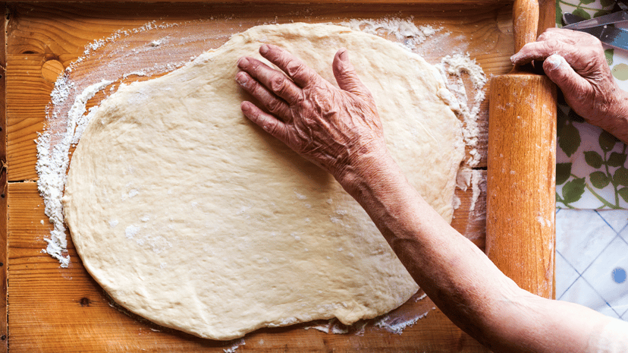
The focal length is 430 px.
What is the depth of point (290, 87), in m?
0.451
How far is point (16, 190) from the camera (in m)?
0.511
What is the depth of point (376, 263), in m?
0.496
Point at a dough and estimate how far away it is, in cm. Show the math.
Position in the image: (248, 193)
Endpoints: (72, 236), (460, 142)
Apparent size = √((460 - 72)² + (236 - 142)²) = 399 px
Physical size ≈ 46.0 cm
Depth = focal length × physical size / apparent size = 430 × 46.0 / 399 = 49.6 cm
